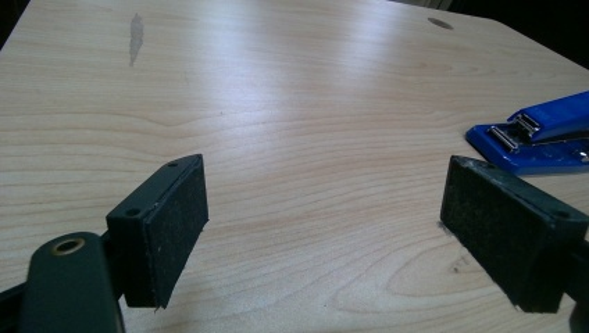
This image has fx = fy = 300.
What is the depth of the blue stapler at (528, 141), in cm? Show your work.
Real size ≈ 4.8 cm
Edges: (526, 109), (530, 174)
Size in pixels = √((530 - 526)² + (174 - 109)²) = 65 px
Distance from the camera = focal length × real size / size in pixels = 300 × 4.8 / 65 = 22.2 cm
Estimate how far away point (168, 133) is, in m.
0.17
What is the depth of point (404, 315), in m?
0.13
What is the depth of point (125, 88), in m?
0.19
